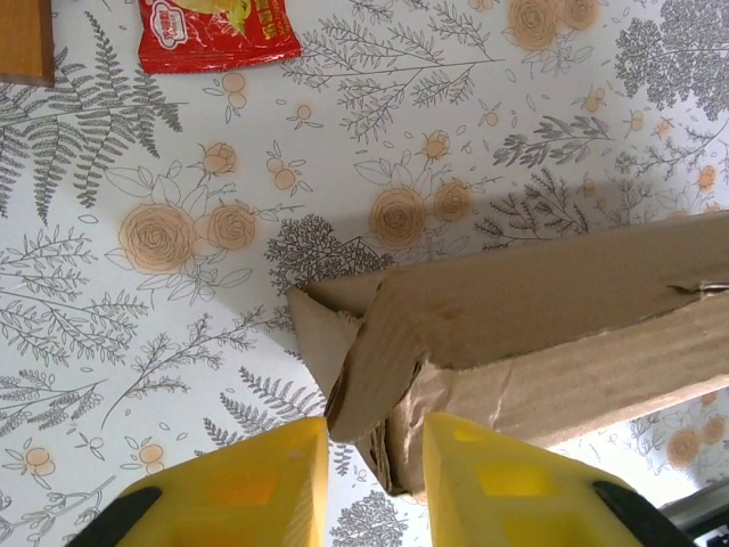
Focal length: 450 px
**Could you estimate how far the spot at column 352, row 185 is from the camera?**
That's 28.4 cm.

**Which is nearest the camera out of the spot at column 702, row 294 and the spot at column 236, row 434?**
The nearer one is the spot at column 702, row 294.

**Compute the depth of the spot at column 169, row 318 in camera coordinates.**
Roughly 25.9 cm from the viewpoint.

